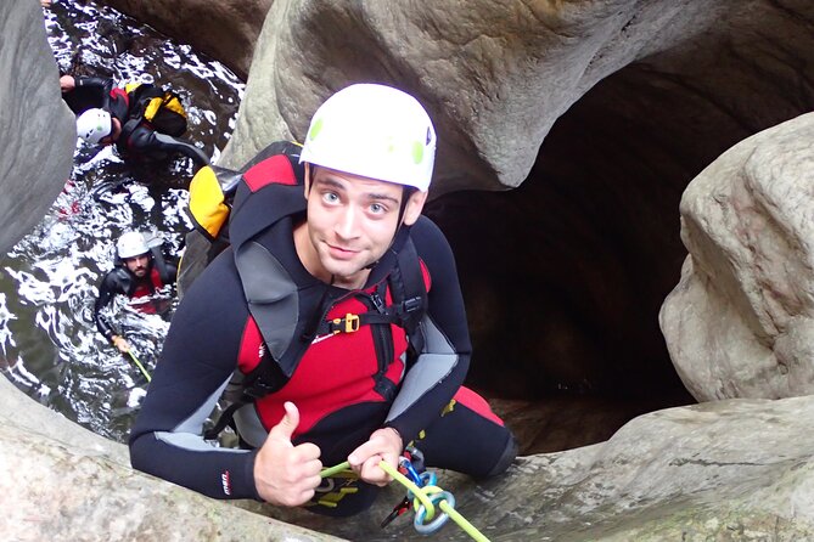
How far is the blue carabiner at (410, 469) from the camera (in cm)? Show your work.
Edges: (398, 463), (422, 481)
Physical size ≈ 6.6 cm
Size in pixels = √((422 - 398)² + (481 - 463)²) = 30 px
Focal length ≈ 770 px
Depth = focal length × physical size / size in pixels = 770 × 6.6 / 30 = 169.4 cm
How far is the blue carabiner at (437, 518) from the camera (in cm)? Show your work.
Edges: (451, 493), (415, 530)
Physical size ≈ 10.0 cm
Size in pixels = √((451 - 415)² + (530 - 493)²) = 52 px
Depth = focal length × physical size / size in pixels = 770 × 10.0 / 52 = 148.1 cm
